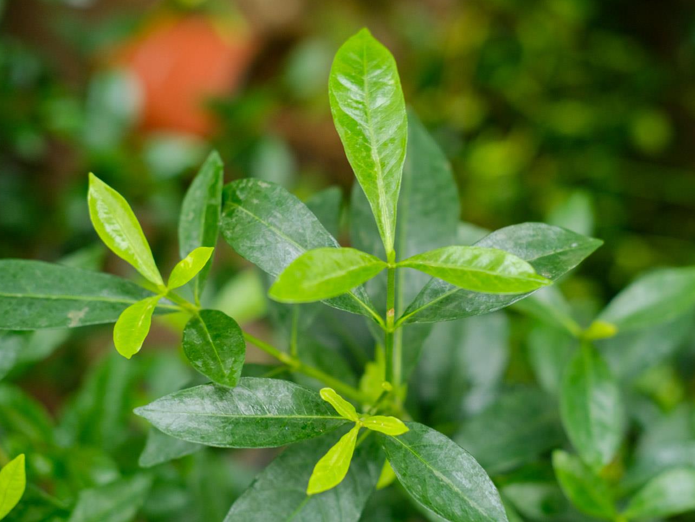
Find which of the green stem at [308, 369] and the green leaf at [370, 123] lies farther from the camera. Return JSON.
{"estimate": "green stem"}
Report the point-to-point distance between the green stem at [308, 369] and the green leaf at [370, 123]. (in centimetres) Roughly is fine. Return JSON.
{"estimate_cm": 8}
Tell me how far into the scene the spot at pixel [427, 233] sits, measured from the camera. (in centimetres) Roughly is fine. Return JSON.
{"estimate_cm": 26}
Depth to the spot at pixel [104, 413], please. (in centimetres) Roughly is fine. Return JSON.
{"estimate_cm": 32}
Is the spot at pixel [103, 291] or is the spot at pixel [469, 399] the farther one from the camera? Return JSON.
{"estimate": "spot at pixel [469, 399]"}
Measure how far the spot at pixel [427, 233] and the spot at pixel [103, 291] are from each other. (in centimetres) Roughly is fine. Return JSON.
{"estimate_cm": 10}
